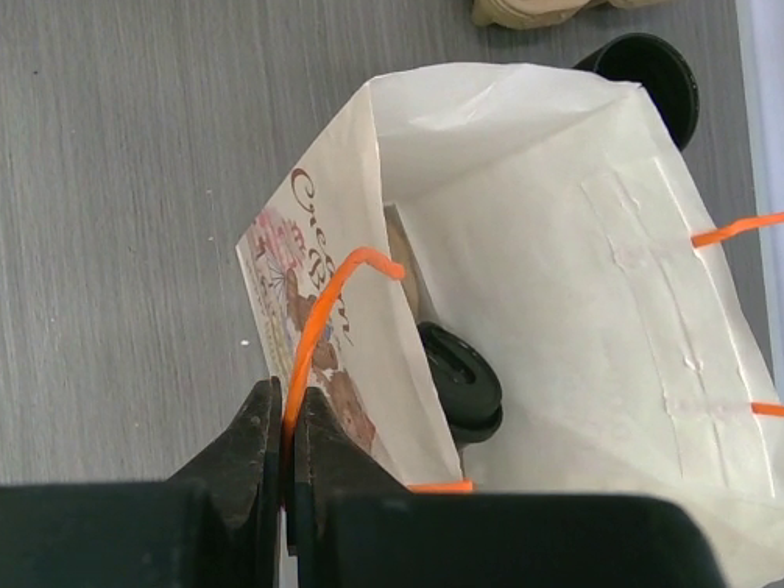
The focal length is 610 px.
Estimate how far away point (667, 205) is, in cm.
25.3
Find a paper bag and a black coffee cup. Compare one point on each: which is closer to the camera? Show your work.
Paper bag: pixel (538, 186), depth ≈ 29.7 cm
Black coffee cup: pixel (638, 58), depth ≈ 42.5 cm
Comparison: 29.7 < 42.5
Closer to the camera: paper bag
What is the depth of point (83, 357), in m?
0.43
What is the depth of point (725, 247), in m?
0.57
